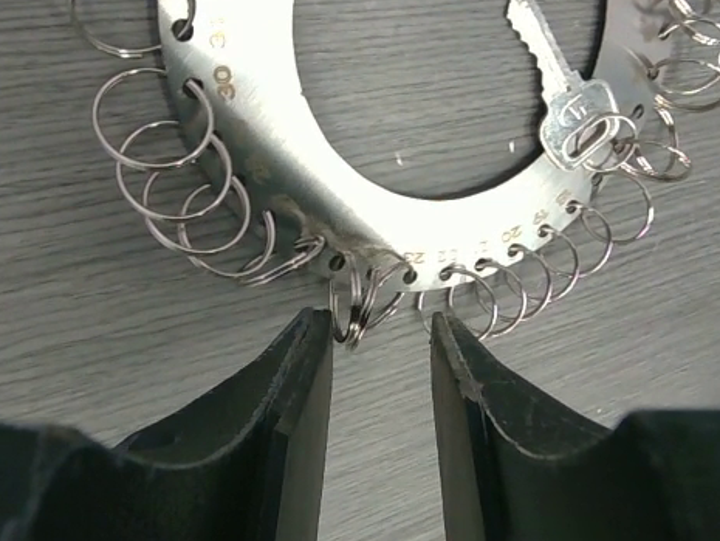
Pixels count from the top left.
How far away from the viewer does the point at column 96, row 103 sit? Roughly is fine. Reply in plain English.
Close to 5 in.
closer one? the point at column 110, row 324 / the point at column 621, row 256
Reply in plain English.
Going with the point at column 110, row 324.
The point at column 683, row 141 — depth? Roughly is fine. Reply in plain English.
About 7 in.
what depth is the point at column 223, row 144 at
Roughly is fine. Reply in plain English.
Its depth is about 5 in.
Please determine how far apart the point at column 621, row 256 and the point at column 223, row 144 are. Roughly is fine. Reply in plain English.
The distance is about 5 in.
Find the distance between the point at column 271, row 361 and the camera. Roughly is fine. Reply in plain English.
The point at column 271, row 361 sits about 4 in away.
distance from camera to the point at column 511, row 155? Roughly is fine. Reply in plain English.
It's roughly 7 in from the lens.
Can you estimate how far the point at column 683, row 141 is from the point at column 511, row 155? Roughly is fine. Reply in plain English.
Just about 3 in.
